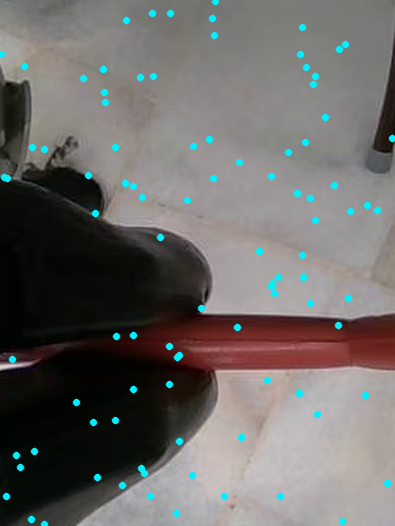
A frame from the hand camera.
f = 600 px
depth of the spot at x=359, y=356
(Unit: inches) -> Roughly 3.6 in.
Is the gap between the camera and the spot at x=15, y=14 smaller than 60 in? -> yes
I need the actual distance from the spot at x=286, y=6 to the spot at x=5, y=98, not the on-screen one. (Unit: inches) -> About 17.3 in, straight-line.
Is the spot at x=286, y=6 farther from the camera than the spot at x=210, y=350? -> yes
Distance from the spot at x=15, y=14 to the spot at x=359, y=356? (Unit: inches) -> roughly 25.9 in
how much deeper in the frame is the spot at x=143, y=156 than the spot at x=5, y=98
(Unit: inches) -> Around 13.1 in deeper.
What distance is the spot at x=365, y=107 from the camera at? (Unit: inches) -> Roughly 25.5 in from the viewpoint.
